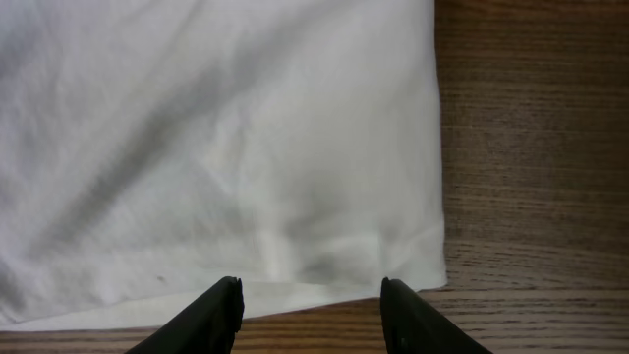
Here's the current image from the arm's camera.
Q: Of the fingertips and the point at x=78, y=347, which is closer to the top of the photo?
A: The fingertips are nearer the top of the photo than the point at x=78, y=347.
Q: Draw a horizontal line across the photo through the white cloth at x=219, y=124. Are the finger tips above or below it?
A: The finger tips appear below the white cloth at x=219, y=124 in the photo.
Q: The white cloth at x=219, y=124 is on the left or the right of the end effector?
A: Horizontally, the white cloth at x=219, y=124 is offset from the gripper to the left.
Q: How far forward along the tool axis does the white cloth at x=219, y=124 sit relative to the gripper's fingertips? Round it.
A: The approach depth from the fingertips to the white cloth at x=219, y=124 is about 0.06 meters.
